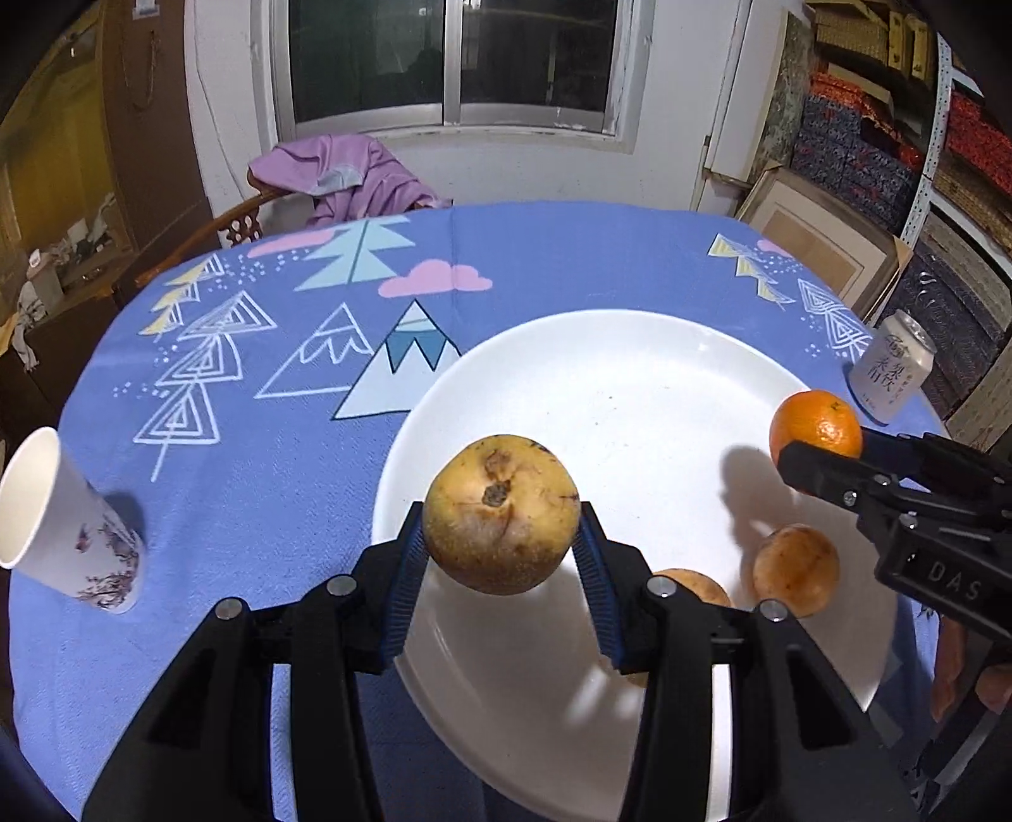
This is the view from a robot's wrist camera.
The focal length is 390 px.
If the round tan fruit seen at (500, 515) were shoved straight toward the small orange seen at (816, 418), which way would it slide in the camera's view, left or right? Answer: right
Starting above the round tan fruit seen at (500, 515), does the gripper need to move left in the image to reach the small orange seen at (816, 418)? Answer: no
